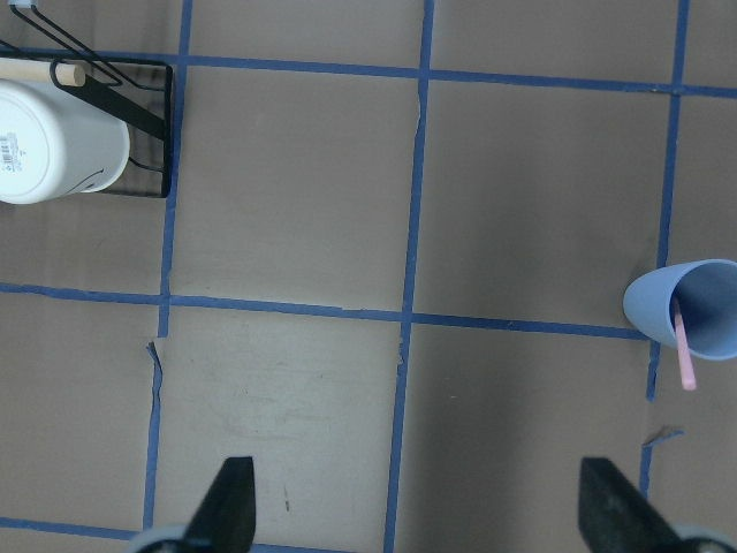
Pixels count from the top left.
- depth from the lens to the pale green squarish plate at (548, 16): Not in this picture
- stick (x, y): (684, 356)
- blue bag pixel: Blue bag not found
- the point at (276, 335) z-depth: 52.6 centimetres
